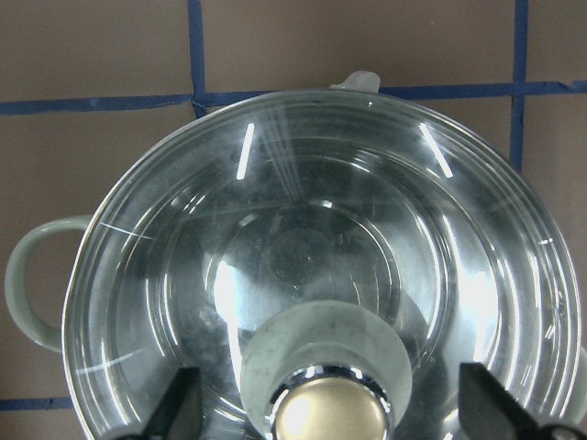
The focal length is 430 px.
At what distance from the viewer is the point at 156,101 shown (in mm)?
316

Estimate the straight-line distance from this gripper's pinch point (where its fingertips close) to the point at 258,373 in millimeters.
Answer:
27

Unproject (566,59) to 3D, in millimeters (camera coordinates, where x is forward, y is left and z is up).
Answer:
(318, -203, 121)

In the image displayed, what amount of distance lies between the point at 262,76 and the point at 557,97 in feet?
0.731

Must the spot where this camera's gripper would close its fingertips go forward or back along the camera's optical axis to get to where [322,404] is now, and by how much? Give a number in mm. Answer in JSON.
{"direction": "back", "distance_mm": 19}

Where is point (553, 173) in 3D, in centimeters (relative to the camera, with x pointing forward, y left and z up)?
(33.0, -20.0, 3.6)

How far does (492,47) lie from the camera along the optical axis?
0.316m

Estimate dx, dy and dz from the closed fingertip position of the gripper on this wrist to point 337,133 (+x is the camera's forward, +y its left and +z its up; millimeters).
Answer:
(45, -9, 99)

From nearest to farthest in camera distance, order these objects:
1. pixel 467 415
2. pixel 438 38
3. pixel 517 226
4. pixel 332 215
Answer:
pixel 467 415, pixel 517 226, pixel 332 215, pixel 438 38

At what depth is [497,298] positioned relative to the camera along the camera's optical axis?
0.732 feet

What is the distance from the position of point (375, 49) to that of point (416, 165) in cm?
14.5

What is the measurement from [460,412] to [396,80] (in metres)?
0.243

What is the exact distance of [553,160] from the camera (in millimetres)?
329

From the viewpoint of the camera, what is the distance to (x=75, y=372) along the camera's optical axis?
0.204 metres

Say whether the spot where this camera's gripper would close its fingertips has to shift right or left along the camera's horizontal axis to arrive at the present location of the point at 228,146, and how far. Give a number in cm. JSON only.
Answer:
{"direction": "left", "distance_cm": 4.4}

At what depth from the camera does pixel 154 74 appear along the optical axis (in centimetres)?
31.4

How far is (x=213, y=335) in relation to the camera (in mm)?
297

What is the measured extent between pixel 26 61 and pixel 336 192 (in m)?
0.246

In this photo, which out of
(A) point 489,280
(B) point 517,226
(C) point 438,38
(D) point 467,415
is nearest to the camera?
(D) point 467,415

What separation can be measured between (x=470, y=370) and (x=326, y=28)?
0.259 meters

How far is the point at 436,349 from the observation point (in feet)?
0.949

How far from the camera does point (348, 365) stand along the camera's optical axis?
14.7 cm

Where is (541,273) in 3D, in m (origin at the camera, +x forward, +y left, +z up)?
(0.202, -0.117, -0.025)

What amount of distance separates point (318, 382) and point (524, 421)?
0.061 m

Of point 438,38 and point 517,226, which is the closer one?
point 517,226

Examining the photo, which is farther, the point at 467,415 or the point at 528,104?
the point at 528,104

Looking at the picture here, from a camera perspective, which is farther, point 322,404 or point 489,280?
point 489,280
